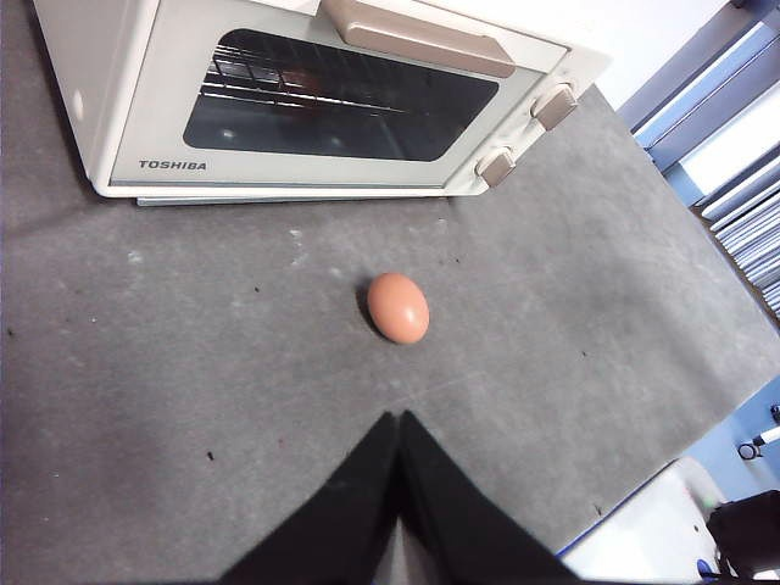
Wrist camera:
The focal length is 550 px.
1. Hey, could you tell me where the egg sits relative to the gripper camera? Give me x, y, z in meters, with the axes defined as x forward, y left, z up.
(0.423, 0.002, -0.005)
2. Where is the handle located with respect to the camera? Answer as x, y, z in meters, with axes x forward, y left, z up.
(0.272, 0.017, 0.131)
